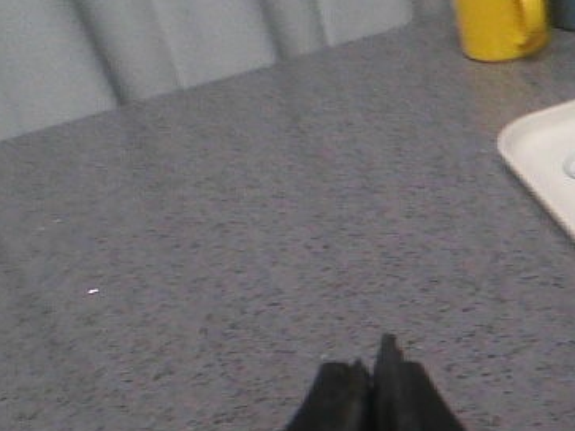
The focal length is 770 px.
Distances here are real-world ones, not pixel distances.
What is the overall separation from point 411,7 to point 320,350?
432 mm

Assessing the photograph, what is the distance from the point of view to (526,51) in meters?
0.574

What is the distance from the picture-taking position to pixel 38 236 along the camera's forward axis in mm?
541

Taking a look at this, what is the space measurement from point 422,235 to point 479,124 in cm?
12.8

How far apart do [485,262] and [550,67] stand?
235 mm

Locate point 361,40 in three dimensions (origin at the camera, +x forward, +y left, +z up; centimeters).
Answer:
(70.2, -6.7, 15.8)

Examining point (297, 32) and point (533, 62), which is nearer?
point (533, 62)

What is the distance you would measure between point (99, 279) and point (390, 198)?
178 mm

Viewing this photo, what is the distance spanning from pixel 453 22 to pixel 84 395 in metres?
0.458

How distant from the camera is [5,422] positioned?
0.383 meters

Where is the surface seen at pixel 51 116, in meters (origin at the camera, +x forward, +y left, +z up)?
(0.699, 0.200, 0.084)

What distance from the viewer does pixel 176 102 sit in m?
0.687

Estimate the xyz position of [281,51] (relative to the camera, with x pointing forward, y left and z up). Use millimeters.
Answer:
(707, 5, 147)

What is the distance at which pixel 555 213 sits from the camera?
14.95 inches

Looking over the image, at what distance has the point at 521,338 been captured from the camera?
1.084 feet

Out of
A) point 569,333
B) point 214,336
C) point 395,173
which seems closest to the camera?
point 569,333

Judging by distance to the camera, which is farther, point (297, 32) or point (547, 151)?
point (297, 32)

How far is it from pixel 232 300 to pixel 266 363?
0.195ft

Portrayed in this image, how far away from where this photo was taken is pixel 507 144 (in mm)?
455

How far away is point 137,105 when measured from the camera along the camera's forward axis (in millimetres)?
704

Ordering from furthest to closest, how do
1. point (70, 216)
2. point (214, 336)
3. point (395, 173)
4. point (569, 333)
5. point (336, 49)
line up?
point (336, 49) → point (70, 216) → point (395, 173) → point (214, 336) → point (569, 333)

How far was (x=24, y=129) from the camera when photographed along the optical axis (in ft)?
2.301

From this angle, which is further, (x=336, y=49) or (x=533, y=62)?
(x=336, y=49)
